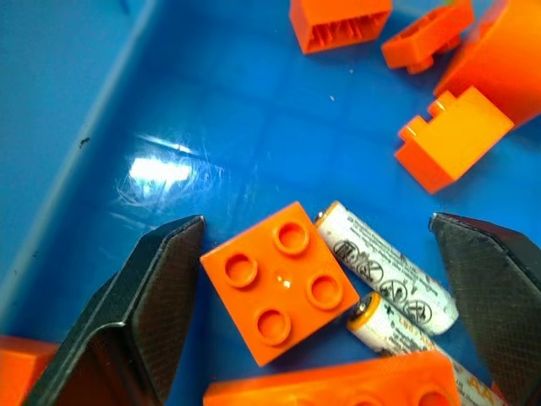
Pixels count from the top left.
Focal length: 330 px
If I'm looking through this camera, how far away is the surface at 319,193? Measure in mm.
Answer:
111 millimeters.
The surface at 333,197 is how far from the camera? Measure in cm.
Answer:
Estimated at 11.1 centimeters.
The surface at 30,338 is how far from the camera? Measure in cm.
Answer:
8.4 centimeters, roughly.
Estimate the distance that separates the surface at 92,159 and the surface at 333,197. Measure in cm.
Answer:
That's roughly 7.7 centimeters.
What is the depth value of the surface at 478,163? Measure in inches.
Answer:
Close to 4.7 inches.
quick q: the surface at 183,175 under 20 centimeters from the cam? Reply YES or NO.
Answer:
YES
